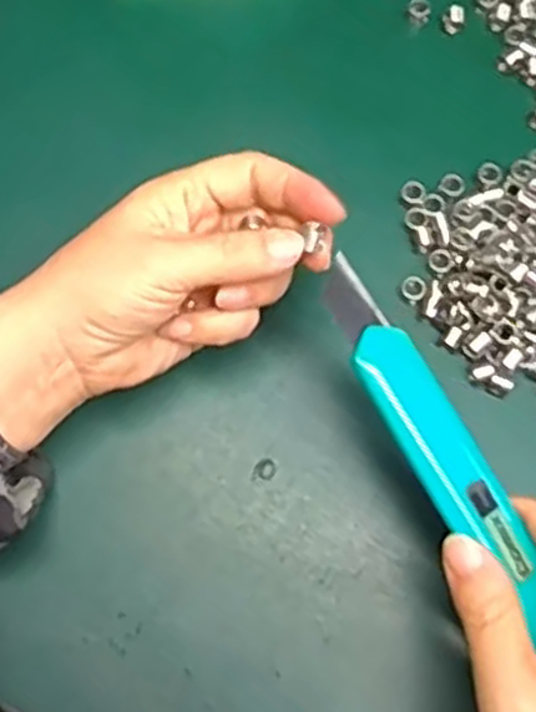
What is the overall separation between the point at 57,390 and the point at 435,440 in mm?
140

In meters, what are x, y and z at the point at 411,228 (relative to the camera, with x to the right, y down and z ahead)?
(0.064, -0.057, 0.390)

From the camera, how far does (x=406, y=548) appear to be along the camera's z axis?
0.355 metres

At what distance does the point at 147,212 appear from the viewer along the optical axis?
322 mm

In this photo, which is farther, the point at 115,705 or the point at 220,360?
the point at 220,360

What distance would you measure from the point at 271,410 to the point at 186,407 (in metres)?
0.036

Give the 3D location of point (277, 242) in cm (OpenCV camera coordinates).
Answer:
(0.3, -4.1, 31.6)

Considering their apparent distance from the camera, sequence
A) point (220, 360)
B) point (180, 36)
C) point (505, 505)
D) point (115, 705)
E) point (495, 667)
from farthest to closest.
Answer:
point (180, 36), point (220, 360), point (115, 705), point (505, 505), point (495, 667)

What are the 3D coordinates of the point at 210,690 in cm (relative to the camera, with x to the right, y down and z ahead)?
(-2.2, 13.0, 34.4)

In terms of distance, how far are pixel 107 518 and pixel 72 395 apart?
0.061 meters

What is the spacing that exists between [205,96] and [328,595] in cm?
25.0

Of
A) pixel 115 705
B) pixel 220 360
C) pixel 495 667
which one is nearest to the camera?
pixel 495 667

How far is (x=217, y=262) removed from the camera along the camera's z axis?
31.2 cm

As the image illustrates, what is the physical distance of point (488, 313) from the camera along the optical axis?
1.218 ft

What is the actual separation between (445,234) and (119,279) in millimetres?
153

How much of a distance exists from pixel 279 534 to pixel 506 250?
15.3cm

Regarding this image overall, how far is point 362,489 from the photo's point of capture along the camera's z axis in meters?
0.362

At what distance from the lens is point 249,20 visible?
43.9 centimetres

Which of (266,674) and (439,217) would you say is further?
(439,217)

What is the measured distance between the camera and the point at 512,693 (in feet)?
0.872

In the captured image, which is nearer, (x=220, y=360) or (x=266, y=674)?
(x=266, y=674)

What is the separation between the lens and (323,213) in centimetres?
32.4

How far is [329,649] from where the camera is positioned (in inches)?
13.63
